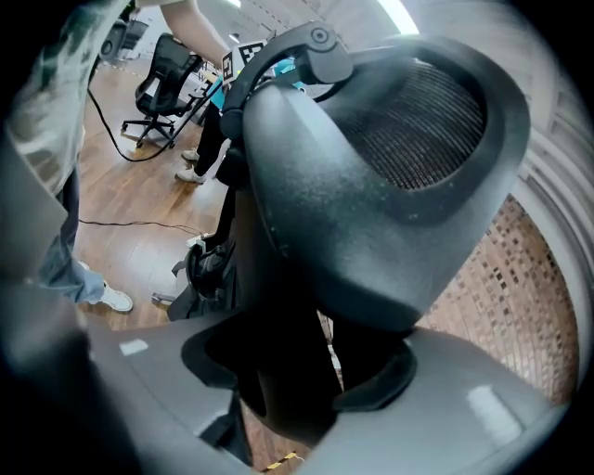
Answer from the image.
In three-dimensional space, how far apart are the spot at pixel (180, 189) and the spot at pixel (211, 231)?
A. 0.502 m
B. 0.322 m
A. 0.502 m
What distance separates the spot at pixel (175, 179) from the camera?
A. 1.823 m
B. 1.010 m
B. 1.010 m
how far away is the spot at pixel (188, 185) from the camera in this shot
A. 1.971 m
B. 0.646 m
C. 1.128 m
C. 1.128 m
Which of the spot at pixel (187, 235) and the spot at pixel (181, 156) is at the greater distance from the camera?
A. the spot at pixel (187, 235)
B. the spot at pixel (181, 156)
B. the spot at pixel (181, 156)
Along the viewing direction, how far away is the spot at pixel (211, 231)?
A. 1.136 m
B. 0.518 m
C. 0.768 m
A. 1.136 m
how far between the spot at pixel (181, 156) and the spot at pixel (188, 185)
A. 0.598 m
B. 0.427 m
B. 0.427 m
Report the depth value at the spot at pixel (180, 189).
A. 2.131 m
B. 1.022 m
C. 4.443 m
B. 1.022 m
how far is it the spot at pixel (175, 179) to the spot at pixel (187, 235)
A. 1.183 m
B. 0.598 m
C. 2.337 m
D. 0.303 m
B. 0.598 m
